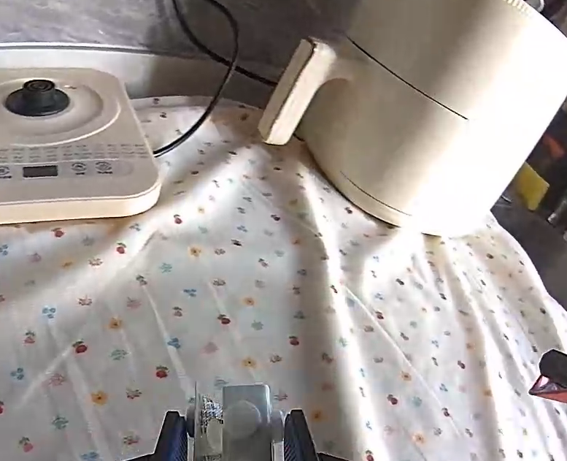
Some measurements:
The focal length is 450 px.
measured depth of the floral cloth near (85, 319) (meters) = 0.23
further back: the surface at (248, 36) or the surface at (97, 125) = surface at (248, 36)
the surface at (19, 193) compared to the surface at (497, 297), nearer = surface at (19, 193)
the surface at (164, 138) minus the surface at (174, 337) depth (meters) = 0.15
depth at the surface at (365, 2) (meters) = 0.40
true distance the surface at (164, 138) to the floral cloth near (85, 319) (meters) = 0.21
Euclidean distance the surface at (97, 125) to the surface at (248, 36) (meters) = 0.24
